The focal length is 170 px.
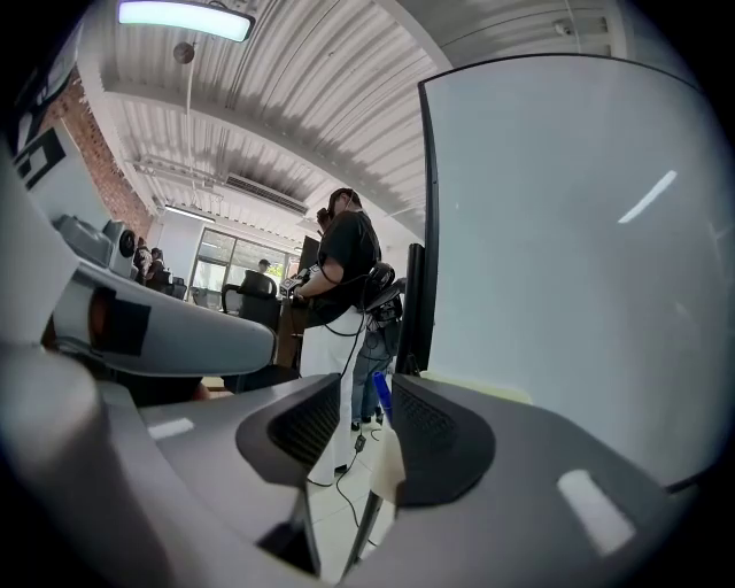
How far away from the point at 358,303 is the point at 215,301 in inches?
189.49

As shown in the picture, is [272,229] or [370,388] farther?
[272,229]

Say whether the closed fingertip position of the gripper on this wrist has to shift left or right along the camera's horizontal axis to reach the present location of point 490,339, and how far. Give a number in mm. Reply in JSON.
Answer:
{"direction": "right", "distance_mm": 148}

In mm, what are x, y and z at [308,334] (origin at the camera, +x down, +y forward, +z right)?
(198, 759, -267)

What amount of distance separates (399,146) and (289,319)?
6.946 feet

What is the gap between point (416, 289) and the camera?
0.226m

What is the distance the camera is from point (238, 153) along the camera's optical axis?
163.1cm

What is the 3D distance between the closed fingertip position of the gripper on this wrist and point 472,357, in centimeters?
15.0

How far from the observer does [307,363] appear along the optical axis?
0.738m

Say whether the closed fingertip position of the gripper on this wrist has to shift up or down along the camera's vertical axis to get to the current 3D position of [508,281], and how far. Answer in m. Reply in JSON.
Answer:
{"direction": "up", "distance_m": 0.064}

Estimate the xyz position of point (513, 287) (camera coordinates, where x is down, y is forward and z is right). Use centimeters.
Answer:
(-0.5, 16.3, 16.8)

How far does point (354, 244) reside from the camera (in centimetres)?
75.1

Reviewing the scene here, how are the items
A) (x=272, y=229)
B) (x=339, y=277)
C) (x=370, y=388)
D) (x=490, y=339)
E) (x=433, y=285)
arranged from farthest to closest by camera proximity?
(x=272, y=229)
(x=370, y=388)
(x=339, y=277)
(x=433, y=285)
(x=490, y=339)

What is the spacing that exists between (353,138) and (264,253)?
4.045 metres

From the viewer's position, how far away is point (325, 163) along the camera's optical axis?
72.67 inches

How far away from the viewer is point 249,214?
3.337m

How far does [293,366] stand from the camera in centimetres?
122.6

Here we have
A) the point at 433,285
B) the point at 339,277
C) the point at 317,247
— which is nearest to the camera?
the point at 433,285

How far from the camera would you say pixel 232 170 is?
192.5 centimetres

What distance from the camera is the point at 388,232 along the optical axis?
10.829ft

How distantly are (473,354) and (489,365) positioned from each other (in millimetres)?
23

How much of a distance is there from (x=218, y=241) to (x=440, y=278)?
5.392 m

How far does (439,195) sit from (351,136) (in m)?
2.005

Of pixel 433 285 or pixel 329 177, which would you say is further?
pixel 329 177

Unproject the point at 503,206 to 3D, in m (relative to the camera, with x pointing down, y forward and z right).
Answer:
(-0.113, 0.180, 0.180)

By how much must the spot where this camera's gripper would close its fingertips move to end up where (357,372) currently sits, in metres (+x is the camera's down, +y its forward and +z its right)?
(0.534, 1.080, -0.059)
